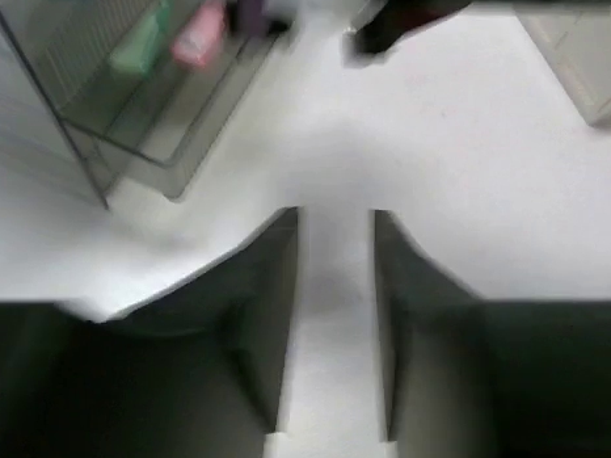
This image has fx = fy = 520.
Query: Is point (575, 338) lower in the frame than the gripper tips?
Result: Yes.
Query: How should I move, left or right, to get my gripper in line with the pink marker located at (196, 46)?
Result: Left.
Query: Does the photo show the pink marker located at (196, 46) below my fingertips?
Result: No.
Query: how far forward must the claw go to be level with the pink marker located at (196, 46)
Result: Roughly 215 millimetres.
